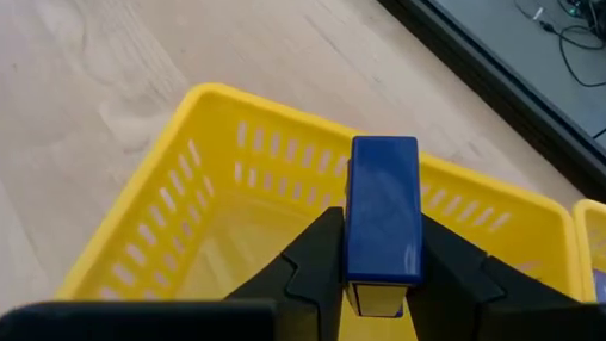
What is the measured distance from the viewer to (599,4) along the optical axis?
1.98 m

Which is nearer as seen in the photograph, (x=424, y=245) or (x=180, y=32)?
(x=424, y=245)

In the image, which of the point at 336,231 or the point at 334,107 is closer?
the point at 336,231

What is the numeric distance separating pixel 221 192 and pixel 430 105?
14.1cm

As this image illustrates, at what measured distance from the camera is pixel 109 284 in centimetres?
11.8

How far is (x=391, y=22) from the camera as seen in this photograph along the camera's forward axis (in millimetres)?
273

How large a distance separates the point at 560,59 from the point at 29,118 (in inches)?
84.45

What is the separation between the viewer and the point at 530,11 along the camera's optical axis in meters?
1.93

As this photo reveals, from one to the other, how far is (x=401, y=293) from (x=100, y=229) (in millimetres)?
84

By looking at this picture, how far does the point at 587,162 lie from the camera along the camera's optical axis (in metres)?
0.22

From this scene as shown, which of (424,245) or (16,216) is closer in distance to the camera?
(424,245)

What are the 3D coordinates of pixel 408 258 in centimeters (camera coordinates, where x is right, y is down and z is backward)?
(2.2, 1.8, -8.0)

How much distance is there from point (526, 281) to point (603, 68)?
2.30 m

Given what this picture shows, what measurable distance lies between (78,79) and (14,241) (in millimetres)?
87

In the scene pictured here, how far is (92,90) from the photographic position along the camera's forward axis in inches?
8.09

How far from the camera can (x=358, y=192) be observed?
8.8 cm

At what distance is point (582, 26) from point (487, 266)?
2514 millimetres

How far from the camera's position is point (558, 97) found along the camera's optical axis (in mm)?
1612

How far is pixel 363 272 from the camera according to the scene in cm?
7.9

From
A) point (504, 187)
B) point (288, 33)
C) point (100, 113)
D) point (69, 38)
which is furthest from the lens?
point (288, 33)

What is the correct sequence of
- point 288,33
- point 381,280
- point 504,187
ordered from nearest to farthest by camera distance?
point 381,280
point 504,187
point 288,33

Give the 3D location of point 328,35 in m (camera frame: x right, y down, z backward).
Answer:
(0.018, -0.090, -0.256)

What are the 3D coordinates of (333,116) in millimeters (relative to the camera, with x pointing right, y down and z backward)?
(18, -31, -221)
